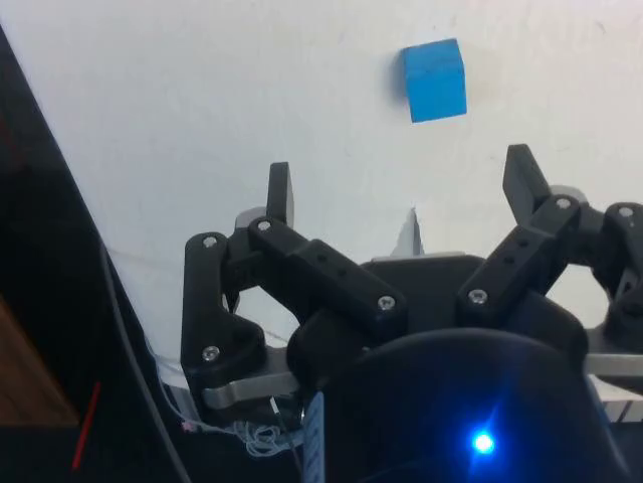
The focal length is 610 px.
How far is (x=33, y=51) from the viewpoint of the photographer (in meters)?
0.570

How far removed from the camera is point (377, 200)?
2.260ft

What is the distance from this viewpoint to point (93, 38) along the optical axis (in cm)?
56.0

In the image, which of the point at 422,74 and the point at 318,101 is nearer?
the point at 422,74

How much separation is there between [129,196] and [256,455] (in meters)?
0.583

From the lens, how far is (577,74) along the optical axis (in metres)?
0.578

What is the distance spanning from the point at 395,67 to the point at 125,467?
0.886 metres

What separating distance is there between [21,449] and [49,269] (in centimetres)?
36.9

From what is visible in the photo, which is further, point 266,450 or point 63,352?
point 63,352

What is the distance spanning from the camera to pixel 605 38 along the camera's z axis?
0.552 m

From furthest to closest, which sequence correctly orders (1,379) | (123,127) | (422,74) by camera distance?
(1,379) → (123,127) → (422,74)

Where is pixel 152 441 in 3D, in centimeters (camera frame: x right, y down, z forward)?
(-31.8, 35.0, 114.1)

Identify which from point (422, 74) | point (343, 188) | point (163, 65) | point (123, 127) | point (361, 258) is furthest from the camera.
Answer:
point (361, 258)

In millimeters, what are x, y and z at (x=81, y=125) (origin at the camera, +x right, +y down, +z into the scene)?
(-246, -129, 626)

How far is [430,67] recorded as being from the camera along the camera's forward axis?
526mm

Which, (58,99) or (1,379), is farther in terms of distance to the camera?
(1,379)

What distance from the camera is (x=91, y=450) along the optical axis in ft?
3.685

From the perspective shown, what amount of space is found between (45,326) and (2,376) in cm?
21.1

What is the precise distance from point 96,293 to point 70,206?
11.21 inches

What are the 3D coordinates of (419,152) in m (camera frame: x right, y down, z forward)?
(0.101, -0.105, 0.641)

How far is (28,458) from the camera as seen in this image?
1114mm

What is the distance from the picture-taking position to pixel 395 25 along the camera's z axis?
54.5 cm

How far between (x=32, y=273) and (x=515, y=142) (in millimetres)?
1050
